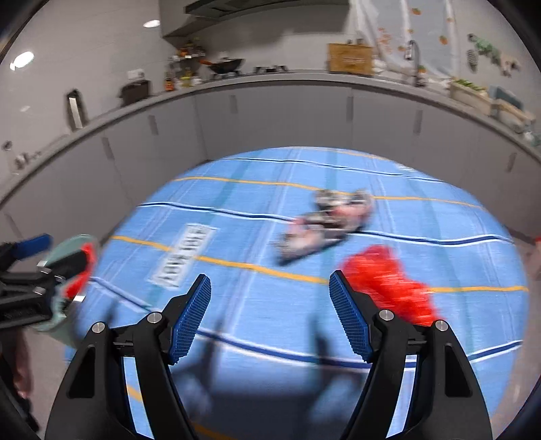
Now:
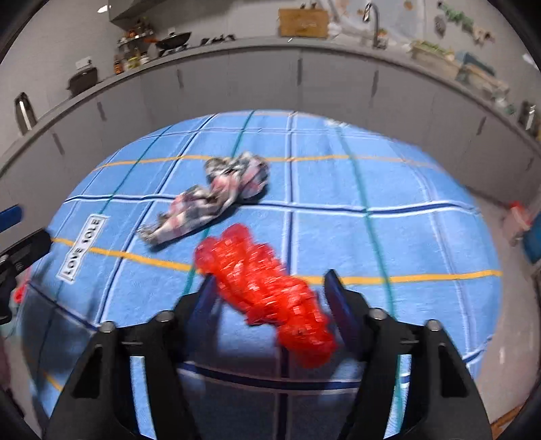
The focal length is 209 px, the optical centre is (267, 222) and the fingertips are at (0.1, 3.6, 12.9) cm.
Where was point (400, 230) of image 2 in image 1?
[463, 256]
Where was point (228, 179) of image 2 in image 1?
[351, 209]
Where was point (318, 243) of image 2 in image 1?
[414, 264]
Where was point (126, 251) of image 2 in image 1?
[253, 263]
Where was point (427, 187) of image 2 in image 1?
[479, 223]
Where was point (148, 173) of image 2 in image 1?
[249, 193]
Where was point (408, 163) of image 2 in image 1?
[463, 205]
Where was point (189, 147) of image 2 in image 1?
[287, 175]
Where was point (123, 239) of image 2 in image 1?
[244, 252]
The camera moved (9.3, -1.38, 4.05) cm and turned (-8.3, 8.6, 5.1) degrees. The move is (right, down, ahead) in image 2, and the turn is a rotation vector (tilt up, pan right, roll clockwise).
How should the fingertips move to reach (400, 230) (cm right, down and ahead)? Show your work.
In image 1: (463, 256)
Lens distortion: too large to triangulate
Estimated depth ≈ 17.1 cm
Right of the camera ≈ 12.7 cm
Down from the camera ≈ 0.8 cm
Offset = (right, down, depth) − fingertips = (12.7, 0.8, 17.1) − (0.1, 3.6, 12.9) = (12.6, -2.8, 4.2) cm
Would the fingertips close on that exact spot? no
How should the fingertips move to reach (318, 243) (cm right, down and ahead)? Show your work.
In image 1: (414, 264)
Lens distortion: too large to triangulate
Estimated depth ≈ 17.4 cm
Right of the camera ≈ 4.4 cm
Down from the camera ≈ 1.8 cm
Offset = (right, down, depth) − fingertips = (4.4, 1.8, 17.4) − (0.1, 3.6, 12.9) = (4.3, -1.8, 4.5) cm
Would the fingertips close on that exact spot? no
